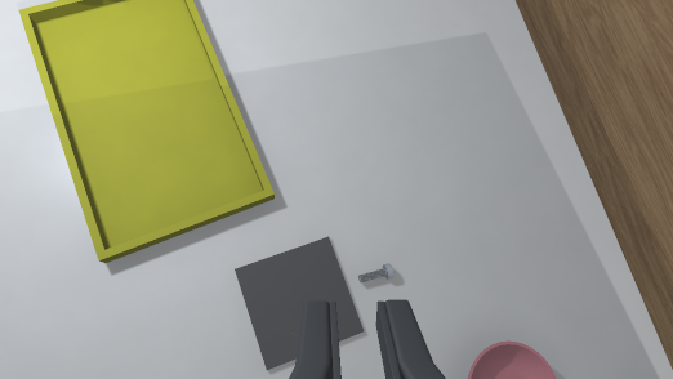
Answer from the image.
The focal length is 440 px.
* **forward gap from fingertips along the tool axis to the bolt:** 23 cm
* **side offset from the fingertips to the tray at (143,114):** left by 19 cm
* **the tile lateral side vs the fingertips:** left
